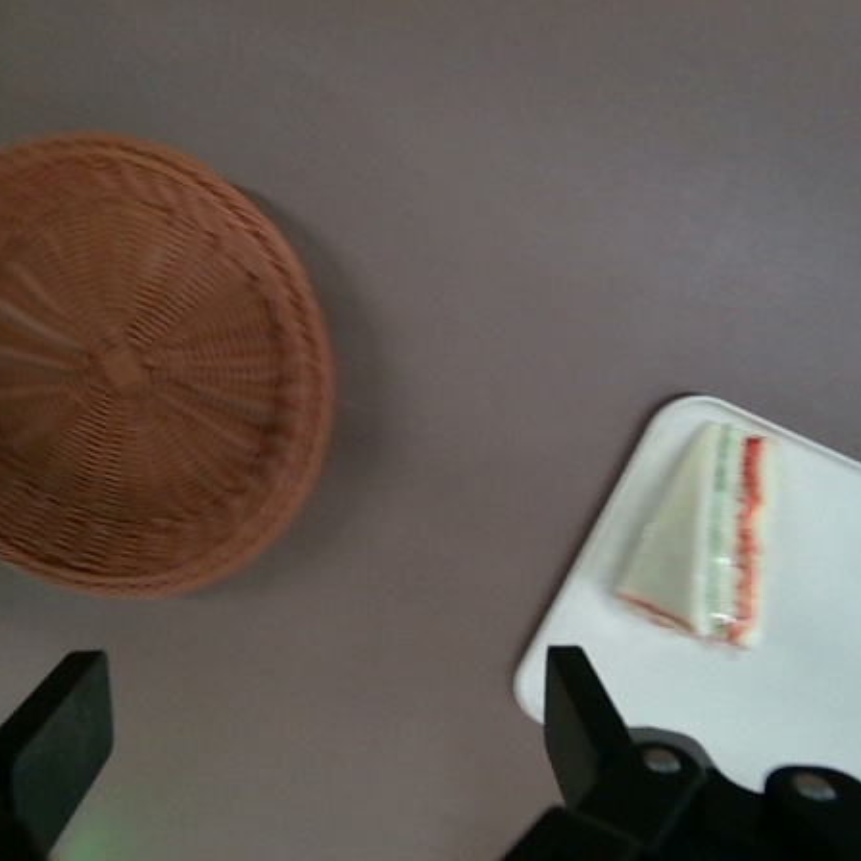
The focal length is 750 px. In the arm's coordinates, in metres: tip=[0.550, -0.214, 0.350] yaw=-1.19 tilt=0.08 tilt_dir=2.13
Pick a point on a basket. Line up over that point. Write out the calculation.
Basket: pixel (106, 362)
Spot straight below the gripper: (437, 393)
Offset right in the image ≈ -0.225 m
Offset up in the image ≈ 0.024 m
Image right, in the arm's axes = (cos(yaw), sin(yaw)) = (cos(-1.19), sin(-1.19)) = (0.372, -0.928)
Image up, in the arm's axes = (-sin(yaw), cos(yaw)) = (0.928, 0.372)
Move = offset right × image right + offset up × image up = -0.225 × (0.372, -0.928) + 0.024 × (0.928, 0.372) = (-0.061, 0.218) m
Goal = tip + move = (0.550, -0.214) + (-0.061, 0.218) = (0.489, 0.004) m
Distance to move = √((-0.061)² + 0.218²) = 0.226 m
Lined up already (within 0.02 m)? 0.226 ≥ 0.02, so no
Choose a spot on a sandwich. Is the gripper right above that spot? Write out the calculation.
Sandwich: pixel (702, 535)
Spot straight below the gripper: (437, 393)
Offset right in the image ≈ 0.180 m
Offset up in the image ≈ -0.098 m
Image right, in the arm's axes = (cos(yaw), sin(yaw)) = (cos(-1.19), sin(-1.19)) = (0.372, -0.928)
Image up, in the arm's axes = (-sin(yaw), cos(yaw)) = (0.928, 0.372)
Move = offset right × image right + offset up × image up = 0.180 × (0.372, -0.928) + (-0.098) × (0.928, 0.372) = (-0.024, -0.203) m
Goal = tip + move = (0.550, -0.214) + (-0.024, -0.203) = (0.526, -0.417) m
Distance to move = √((-0.024)² + (-0.203)²) = 0.204 m
Lined up (within 0.02 m)? 0.204 ≥ 0.02, so no
